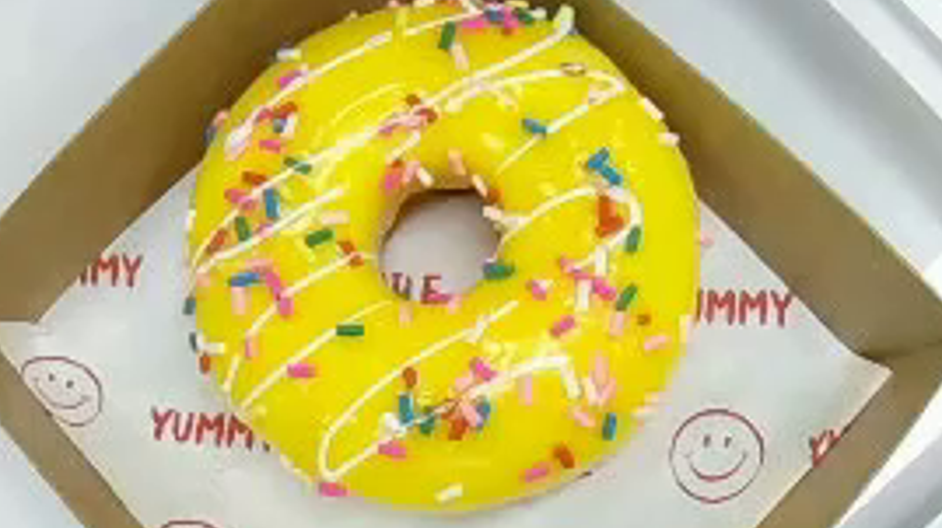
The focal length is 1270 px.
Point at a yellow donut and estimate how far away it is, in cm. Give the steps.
Pixel: (478, 400)
Opposite edges: (190, 250), (695, 250)
Size in pixels = 695 - 190 = 505 px
Physical size: about 8.8 cm
Depth = focal length * physical size / size in pixels = 1270 * 8.8 / 505 = 22.1 cm
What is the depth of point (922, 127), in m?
0.220
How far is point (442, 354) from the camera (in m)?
0.209
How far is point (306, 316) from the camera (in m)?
0.215
